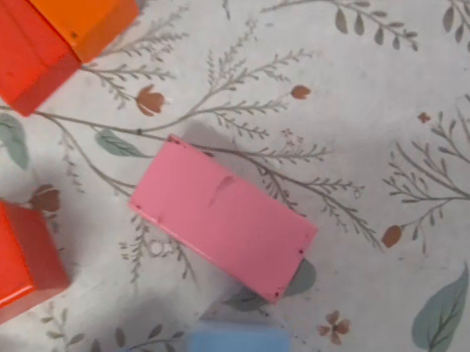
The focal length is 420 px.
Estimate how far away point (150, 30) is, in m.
0.17
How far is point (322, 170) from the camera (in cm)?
16.1
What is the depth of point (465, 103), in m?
0.16
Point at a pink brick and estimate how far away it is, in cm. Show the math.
Pixel: (212, 211)
Edge pixels: (147, 168), (297, 266)
Size in pixels = sqrt((297 - 147)**2 + (266 - 168)**2) = 179 px
Actual size ~ 6.0 cm
Distance from the camera = focal length * actual size / size in pixels = 420 * 6.0 / 179 = 14.1 cm
